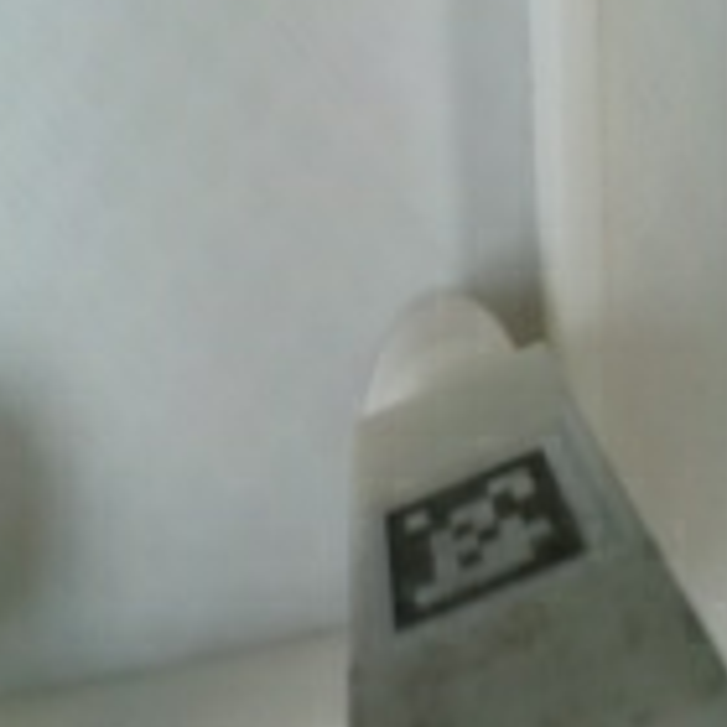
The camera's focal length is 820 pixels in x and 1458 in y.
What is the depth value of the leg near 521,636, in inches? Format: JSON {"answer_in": 3.0}
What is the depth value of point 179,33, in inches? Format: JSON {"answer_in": 5.9}
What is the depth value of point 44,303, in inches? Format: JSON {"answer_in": 6.2}
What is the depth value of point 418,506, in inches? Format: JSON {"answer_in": 3.9}
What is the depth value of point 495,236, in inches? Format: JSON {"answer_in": 6.0}
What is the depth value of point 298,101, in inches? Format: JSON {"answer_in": 6.0}
